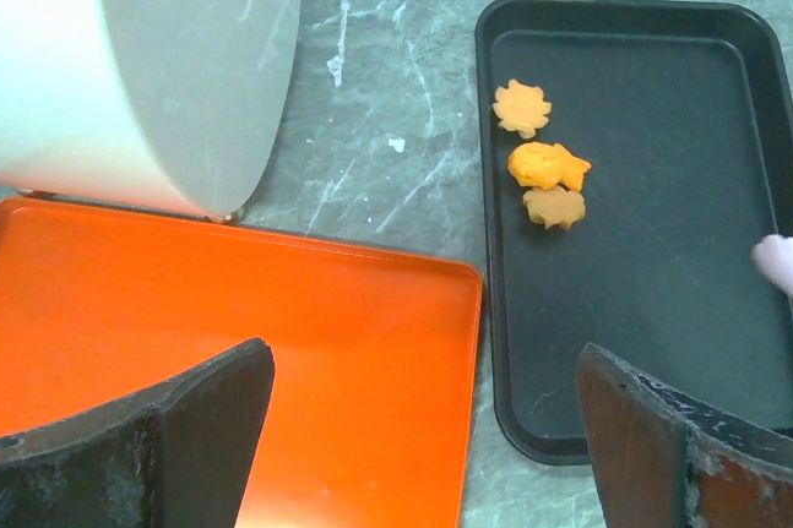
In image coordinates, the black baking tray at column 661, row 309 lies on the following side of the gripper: right.
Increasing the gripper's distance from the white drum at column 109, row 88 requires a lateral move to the right.
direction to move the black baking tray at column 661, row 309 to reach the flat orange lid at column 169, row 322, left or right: left
